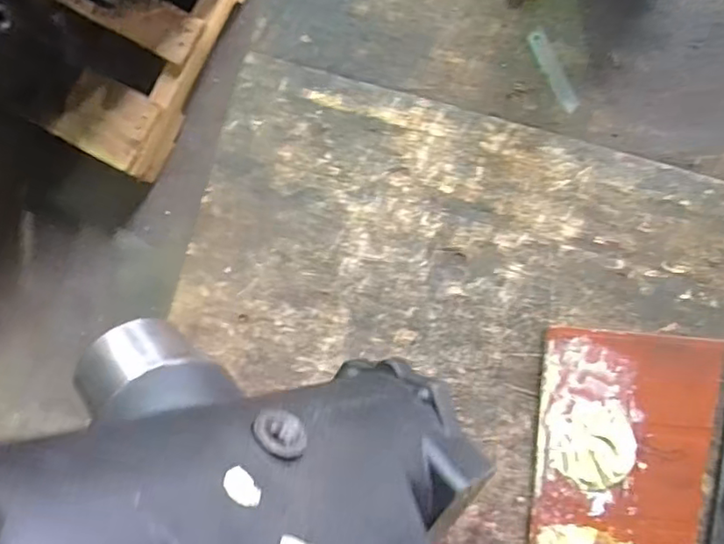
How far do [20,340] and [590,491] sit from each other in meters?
1.139

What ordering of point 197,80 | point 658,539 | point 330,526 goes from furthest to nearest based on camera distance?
point 197,80
point 658,539
point 330,526

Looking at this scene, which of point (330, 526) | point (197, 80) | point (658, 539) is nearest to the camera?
point (330, 526)

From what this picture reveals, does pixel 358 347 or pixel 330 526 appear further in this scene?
pixel 358 347

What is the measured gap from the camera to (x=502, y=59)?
64.9 cm

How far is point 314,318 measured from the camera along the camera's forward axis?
0.660 metres

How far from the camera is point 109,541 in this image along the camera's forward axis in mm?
290

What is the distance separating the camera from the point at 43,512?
0.913 ft

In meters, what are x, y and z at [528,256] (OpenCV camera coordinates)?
(0.183, -0.017, 0.649)

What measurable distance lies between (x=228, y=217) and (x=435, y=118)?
10.15 inches

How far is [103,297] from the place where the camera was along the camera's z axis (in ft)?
4.013

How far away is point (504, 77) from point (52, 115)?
832mm

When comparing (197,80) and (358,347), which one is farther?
(197,80)

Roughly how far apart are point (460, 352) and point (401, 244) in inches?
5.37

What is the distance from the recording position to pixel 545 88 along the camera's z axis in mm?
648

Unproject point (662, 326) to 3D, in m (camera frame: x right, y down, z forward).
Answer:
(0.324, 0.059, 0.637)

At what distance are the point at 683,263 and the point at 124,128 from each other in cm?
92.1

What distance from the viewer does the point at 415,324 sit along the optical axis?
0.654 m

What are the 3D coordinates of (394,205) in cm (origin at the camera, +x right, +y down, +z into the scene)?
(3.7, -7.4, 65.7)

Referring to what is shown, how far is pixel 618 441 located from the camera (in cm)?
62.9

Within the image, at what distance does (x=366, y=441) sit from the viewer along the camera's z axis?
1.482 feet

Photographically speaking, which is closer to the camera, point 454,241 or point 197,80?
point 454,241

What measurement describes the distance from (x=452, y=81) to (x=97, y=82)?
709 millimetres
